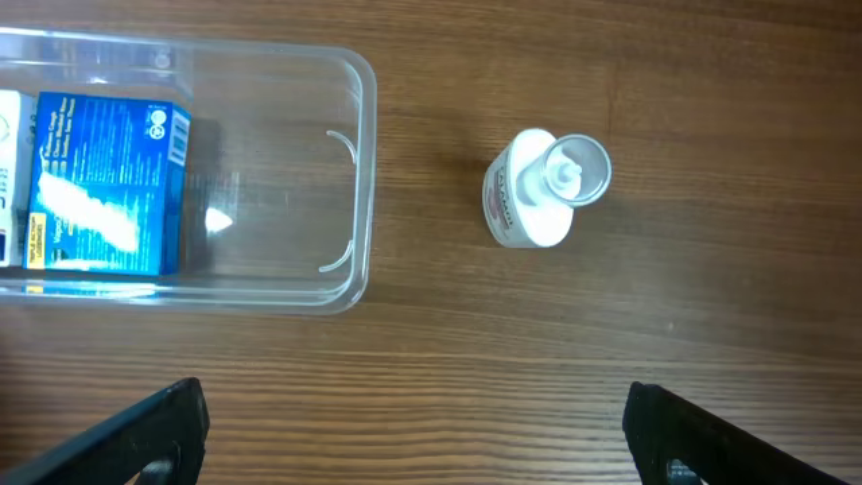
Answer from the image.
Query: From the camera's view, to reach the blue box at [112, 140], which way must the white bottle at [548, 173] travel horizontally?
Result: Left
Query: Does the blue box at [112, 140] lie closer to the camera than the white bottle at [548, 173], or farther from it?
Result: Farther
